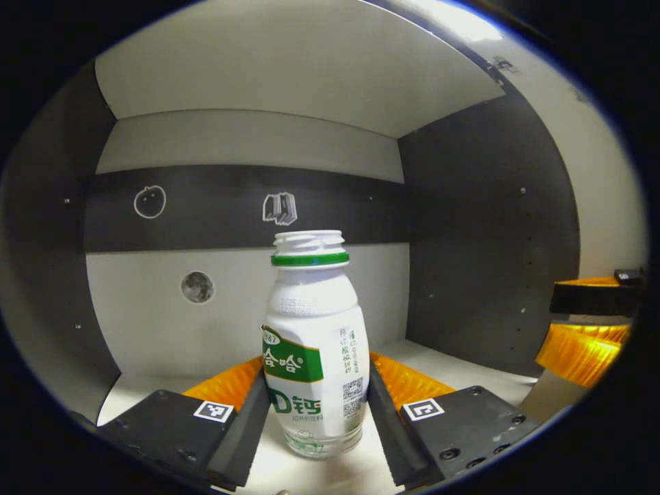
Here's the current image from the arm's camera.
Please report the distance between the lens and the point at (x=227, y=155). Answer in inches.
=> 9.3 inches
is the point at (x=410, y=287) more distant from the lens than the point at (x=474, y=141)
Return a boolean.
=> true
Are the camera and the point at (x=346, y=207) separated by more than 6 inches? Return a boolean.
=> true
Depth estimate for the point at (x=278, y=171), please. Answer in inches.
=> 10.4 inches
what is distance between the point at (x=410, y=287) and the point at (x=414, y=257)
Answer in inches.
=> 2.5 inches
Tell me: the point at (x=414, y=257) or the point at (x=460, y=128), which is nearer the camera?
=> the point at (x=460, y=128)
